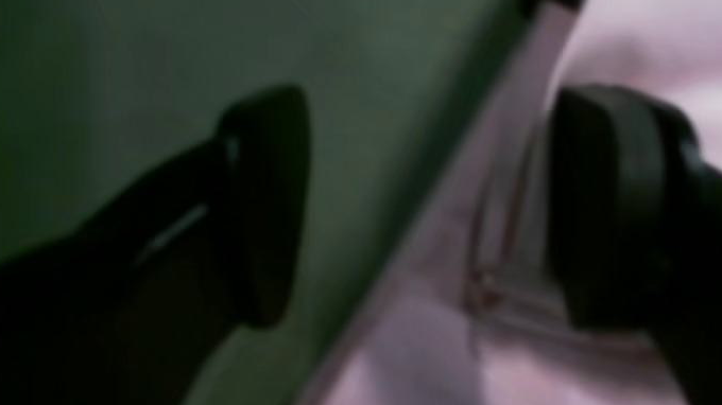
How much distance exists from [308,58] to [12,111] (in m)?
0.07

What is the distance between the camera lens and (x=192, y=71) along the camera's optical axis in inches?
5.64

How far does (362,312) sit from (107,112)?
76 mm

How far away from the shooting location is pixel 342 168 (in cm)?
14.6

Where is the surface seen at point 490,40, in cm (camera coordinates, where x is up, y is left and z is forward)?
(4.3, -3.4, 14.8)

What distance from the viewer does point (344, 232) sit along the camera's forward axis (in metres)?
0.15

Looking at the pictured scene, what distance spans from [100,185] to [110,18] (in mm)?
39

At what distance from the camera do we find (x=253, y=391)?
145mm

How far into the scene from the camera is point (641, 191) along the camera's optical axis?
76 mm

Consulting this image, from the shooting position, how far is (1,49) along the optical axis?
0.14 metres

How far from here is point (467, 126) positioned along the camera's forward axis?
5.78 inches

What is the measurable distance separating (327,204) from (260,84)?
0.110 feet

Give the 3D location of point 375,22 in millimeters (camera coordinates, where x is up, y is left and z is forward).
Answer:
(46, -4, 146)

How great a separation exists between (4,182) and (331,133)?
0.07 m

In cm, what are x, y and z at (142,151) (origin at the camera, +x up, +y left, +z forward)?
(1.2, 5.0, 14.3)

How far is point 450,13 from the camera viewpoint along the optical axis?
147 millimetres

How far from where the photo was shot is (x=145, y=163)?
0.14 metres
